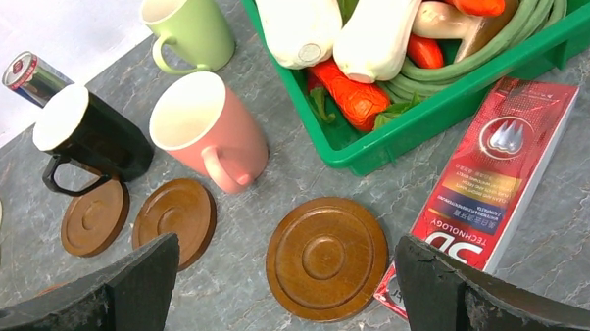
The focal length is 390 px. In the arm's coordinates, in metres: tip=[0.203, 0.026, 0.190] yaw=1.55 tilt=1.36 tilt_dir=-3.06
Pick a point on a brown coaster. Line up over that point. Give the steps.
Brown coaster: pixel (327, 247)
Where the gripper would land: (389, 313)
Error right in the picture ≈ -0.045 m
Error up in the picture ≈ 0.059 m
Picture right, in the arm's axes = (cos(yaw), sin(yaw)) = (cos(1.55), sin(1.55)) = (0.021, 1.000)
Picture up, in the arm's axes = (-sin(yaw), cos(yaw)) = (-1.000, 0.021)
Move = error right × picture right + error up × picture up = -0.045 × (0.021, 1.000) + 0.059 × (-1.000, 0.021) = (-0.060, -0.044) m
Goal = tip + move = (0.203, 0.026) + (-0.060, -0.044) = (0.143, -0.018) m
Distance to move = √((-0.060)² + (-0.044)²) = 0.074 m
Lined up before moving (within 0.02 m)? 0.074 ≥ 0.02, so no
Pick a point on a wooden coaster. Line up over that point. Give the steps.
Wooden coaster: pixel (94, 217)
Where the gripper would land: (389, 313)
Error right in the picture ≈ -0.356 m
Error up in the picture ≈ 0.146 m
Picture right, in the arm's axes = (cos(yaw), sin(yaw)) = (cos(1.55), sin(1.55)) = (0.021, 1.000)
Picture up, in the arm's axes = (-sin(yaw), cos(yaw)) = (-1.000, 0.021)
Move = error right × picture right + error up × picture up = -0.356 × (0.021, 1.000) + 0.146 × (-1.000, 0.021) = (-0.153, -0.353) m
Goal = tip + move = (0.203, 0.026) + (-0.153, -0.353) = (0.050, -0.327) m
Distance to move = √((-0.153)² + (-0.353)²) = 0.385 m
Lined up before moving (within 0.02 m)? 0.385 ≥ 0.02, so no
